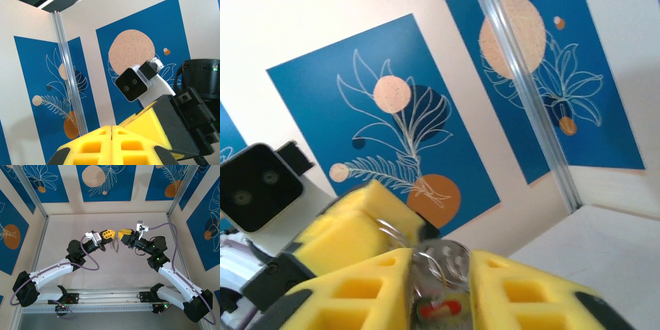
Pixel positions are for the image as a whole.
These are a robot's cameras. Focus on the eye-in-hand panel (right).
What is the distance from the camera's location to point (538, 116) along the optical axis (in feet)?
2.770

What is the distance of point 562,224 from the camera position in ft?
2.668

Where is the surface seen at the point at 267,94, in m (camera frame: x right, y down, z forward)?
(-0.424, -0.175, 0.665)

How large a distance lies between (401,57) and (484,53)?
0.254 m

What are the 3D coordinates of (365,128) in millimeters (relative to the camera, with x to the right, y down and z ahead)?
(-198, -99, 731)

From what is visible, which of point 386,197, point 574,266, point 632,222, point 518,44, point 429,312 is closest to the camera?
point 429,312

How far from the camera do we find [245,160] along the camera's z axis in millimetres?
155

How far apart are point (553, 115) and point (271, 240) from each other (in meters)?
0.821

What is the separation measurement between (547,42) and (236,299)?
2.769 feet

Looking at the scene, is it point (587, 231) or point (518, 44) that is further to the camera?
point (518, 44)

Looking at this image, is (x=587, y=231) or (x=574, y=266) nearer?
(x=574, y=266)

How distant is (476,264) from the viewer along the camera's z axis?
0.079m

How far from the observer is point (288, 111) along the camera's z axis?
679 millimetres

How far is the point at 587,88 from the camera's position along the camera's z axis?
26.13 inches

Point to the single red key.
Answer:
(439, 308)

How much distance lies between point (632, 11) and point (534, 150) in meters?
0.447

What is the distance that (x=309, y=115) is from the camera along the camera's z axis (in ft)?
2.271

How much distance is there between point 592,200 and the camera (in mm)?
841
